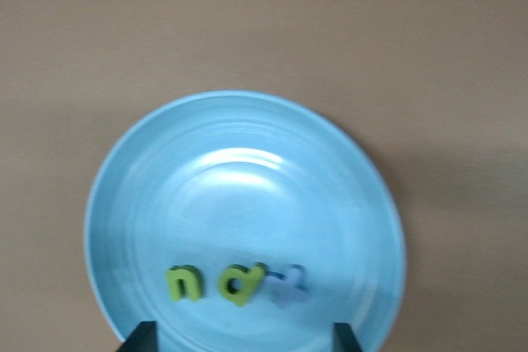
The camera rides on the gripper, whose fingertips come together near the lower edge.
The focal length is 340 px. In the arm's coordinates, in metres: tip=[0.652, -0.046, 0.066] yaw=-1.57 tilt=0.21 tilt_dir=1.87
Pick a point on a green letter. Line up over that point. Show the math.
Green letter: pixel (238, 282)
Where the gripper would land: (270, 295)
Gap right in the image: about -0.021 m
Gap up in the image: about 0.009 m
Image right, in the arm's axes = (cos(yaw), sin(yaw)) = (cos(-1.57), sin(-1.57)) = (0.001, -1.000)
Image up, in the arm's axes = (-sin(yaw), cos(yaw)) = (1.000, 0.001)
Move = gap right * image right + gap up * image up = -0.021 * (0.001, -1.000) + 0.009 * (1.000, 0.001) = (0.009, 0.021) m
Target = tip + move = (0.652, -0.046) + (0.009, 0.021) = (0.661, -0.025) m
Distance to move = sqrt(0.009^2 + 0.021^2) = 0.023 m
Lined up before the move (within 0.02 m)? 0.023 >= 0.02, so no
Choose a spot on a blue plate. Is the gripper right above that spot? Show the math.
Blue plate: pixel (224, 179)
Where the gripper would land: (270, 295)
Gap right in the image: about -0.028 m
Gap up in the image: about 0.077 m
Image right, in the arm's axes = (cos(yaw), sin(yaw)) = (cos(-1.57), sin(-1.57)) = (0.001, -1.000)
Image up, in the arm's axes = (-sin(yaw), cos(yaw)) = (1.000, 0.001)
Move = gap right * image right + gap up * image up = -0.028 * (0.001, -1.000) + 0.077 * (1.000, 0.001) = (0.077, 0.028) m
Target = tip + move = (0.652, -0.046) + (0.077, 0.028) = (0.729, -0.018) m
Distance to move = sqrt(0.077^2 + 0.028^2) = 0.082 m
Lined up (within 0.02 m)? 0.082 >= 0.02, so no
